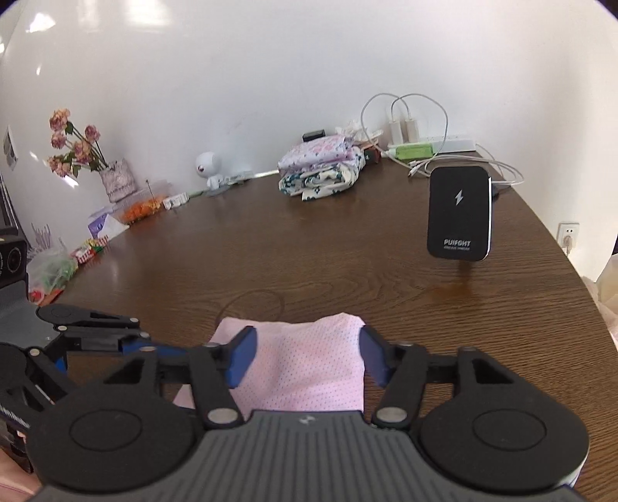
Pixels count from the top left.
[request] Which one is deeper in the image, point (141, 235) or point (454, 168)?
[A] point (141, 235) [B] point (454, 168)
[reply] [A] point (141, 235)
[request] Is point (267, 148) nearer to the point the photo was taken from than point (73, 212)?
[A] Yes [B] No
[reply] [A] Yes
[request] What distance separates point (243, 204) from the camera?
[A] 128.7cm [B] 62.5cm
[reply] [B] 62.5cm
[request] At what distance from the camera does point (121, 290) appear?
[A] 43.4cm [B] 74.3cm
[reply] [A] 43.4cm
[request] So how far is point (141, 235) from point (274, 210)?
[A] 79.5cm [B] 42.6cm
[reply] [B] 42.6cm
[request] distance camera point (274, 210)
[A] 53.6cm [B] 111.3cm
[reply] [A] 53.6cm
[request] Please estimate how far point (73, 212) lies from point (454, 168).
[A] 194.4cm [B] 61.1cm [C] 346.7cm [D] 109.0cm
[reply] [A] 194.4cm
